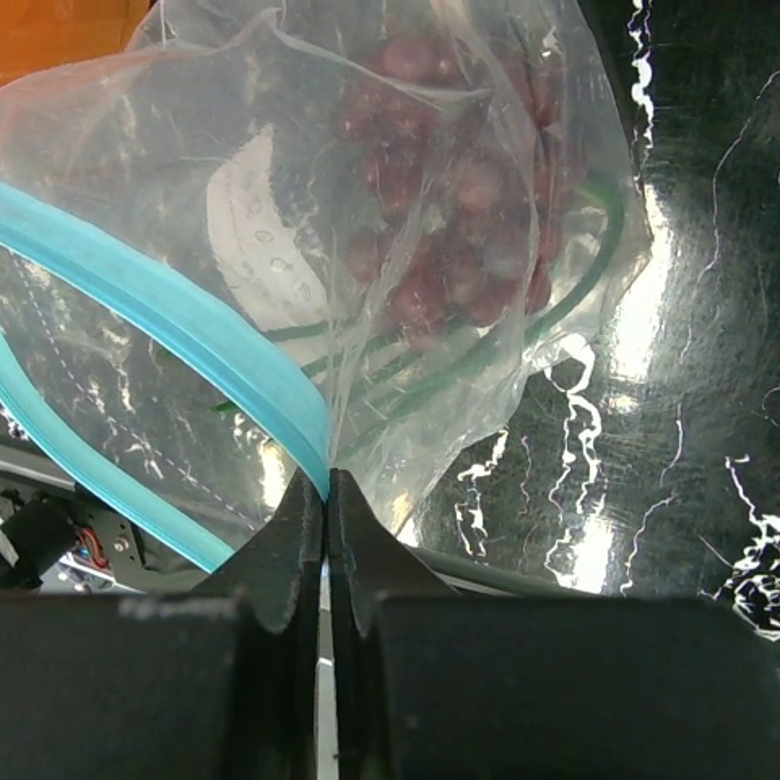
The red fruit at pixel (408, 57) measures 0.9 inches across.
